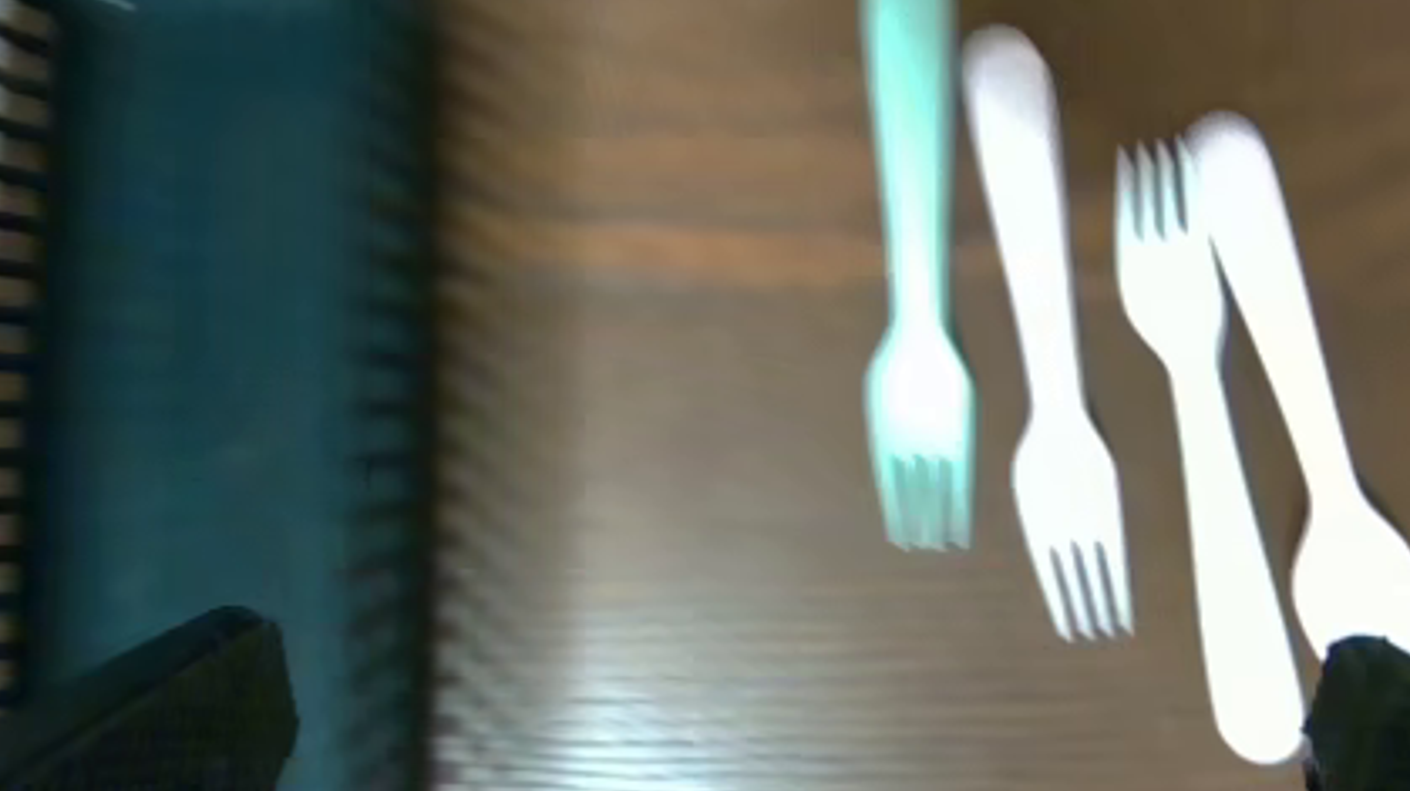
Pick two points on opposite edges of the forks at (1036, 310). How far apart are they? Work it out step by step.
Physical size ≈ 16.7 cm
Edges: (990, 28), (1091, 636)
Size in the image = √((1091 - 990)² + (636 - 28)²) = 616 px
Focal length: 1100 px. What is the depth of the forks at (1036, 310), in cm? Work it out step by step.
Distance from the camera = focal length · physical size / size in the image = 1100 · 16.7 / 616 = 29.8 cm
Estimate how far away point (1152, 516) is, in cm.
29.1
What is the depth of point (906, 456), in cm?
29.4
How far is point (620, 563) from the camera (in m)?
0.29
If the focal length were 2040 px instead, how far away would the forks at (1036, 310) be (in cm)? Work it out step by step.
Distance from the camera = focal length · physical size / size in the image = 2040 · 16.7 / 616 = 55.3 cm
